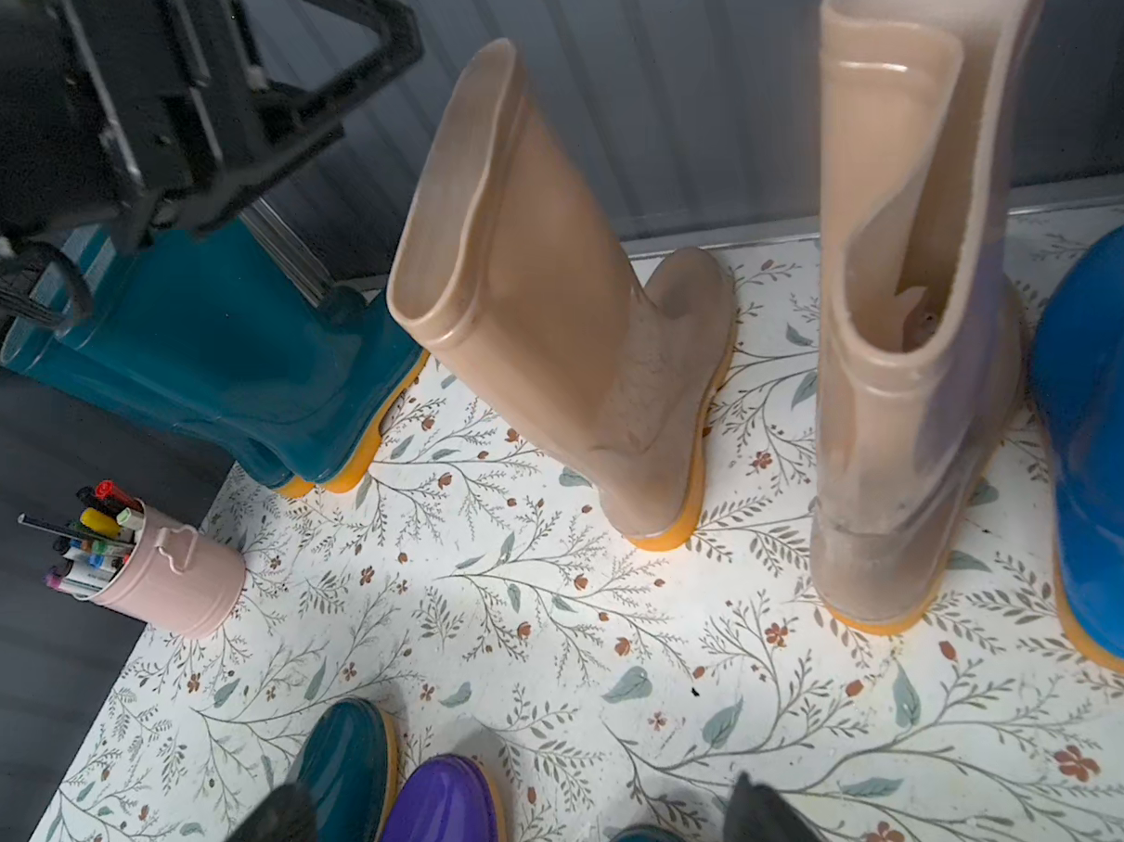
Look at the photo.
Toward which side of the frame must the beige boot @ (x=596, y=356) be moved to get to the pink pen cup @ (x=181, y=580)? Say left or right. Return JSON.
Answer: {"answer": "left"}
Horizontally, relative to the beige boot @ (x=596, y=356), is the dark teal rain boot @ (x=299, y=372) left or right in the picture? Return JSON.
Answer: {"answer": "left"}
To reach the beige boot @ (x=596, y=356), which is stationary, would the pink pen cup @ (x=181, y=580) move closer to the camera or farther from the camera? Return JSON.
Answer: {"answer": "closer"}
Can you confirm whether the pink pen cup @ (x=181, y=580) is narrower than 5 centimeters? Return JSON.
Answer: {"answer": false}
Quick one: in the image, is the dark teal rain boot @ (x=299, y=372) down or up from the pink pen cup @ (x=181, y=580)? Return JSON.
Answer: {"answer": "up"}
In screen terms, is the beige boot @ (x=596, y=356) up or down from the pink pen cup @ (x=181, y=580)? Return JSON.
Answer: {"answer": "up"}
